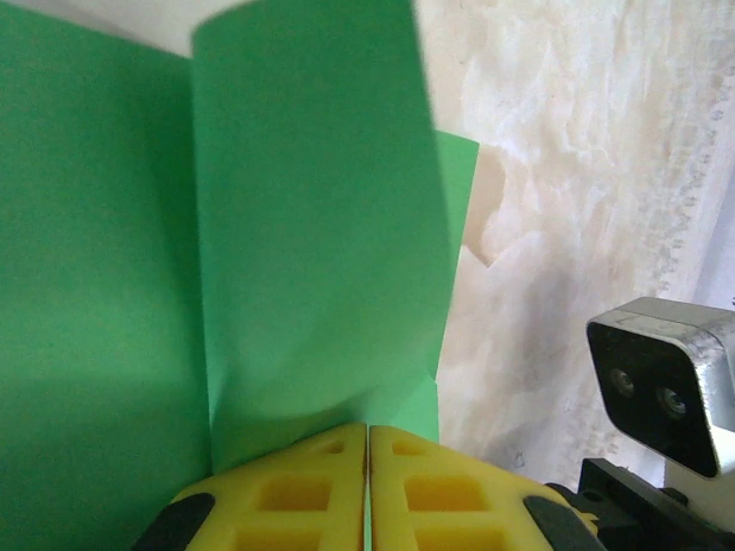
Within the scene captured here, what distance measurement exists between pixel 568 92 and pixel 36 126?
13.6 centimetres

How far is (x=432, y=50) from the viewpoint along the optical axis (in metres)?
0.086

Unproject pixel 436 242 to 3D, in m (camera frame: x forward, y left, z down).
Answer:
(0.098, -0.014, -0.007)

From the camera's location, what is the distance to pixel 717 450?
0.403ft

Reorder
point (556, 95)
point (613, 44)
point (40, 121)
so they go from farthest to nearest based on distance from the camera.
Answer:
point (613, 44)
point (556, 95)
point (40, 121)

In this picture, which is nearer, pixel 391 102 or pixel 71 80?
pixel 71 80

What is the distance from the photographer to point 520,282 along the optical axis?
0.472 ft

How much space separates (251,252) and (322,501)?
4.0 cm

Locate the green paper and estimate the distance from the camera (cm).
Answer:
[314,226], 7.1 cm

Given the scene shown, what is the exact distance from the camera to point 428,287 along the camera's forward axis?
100mm

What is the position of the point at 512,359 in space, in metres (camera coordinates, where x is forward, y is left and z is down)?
(0.154, -0.048, 0.028)

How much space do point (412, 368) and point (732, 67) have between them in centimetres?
41.3

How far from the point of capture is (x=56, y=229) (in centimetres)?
4.8

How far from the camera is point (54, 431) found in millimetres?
52

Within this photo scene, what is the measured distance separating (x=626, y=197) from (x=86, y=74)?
0.225 meters

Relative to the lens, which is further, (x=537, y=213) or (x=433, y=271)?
(x=537, y=213)

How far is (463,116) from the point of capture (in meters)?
0.099

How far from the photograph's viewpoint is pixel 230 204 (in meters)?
0.060
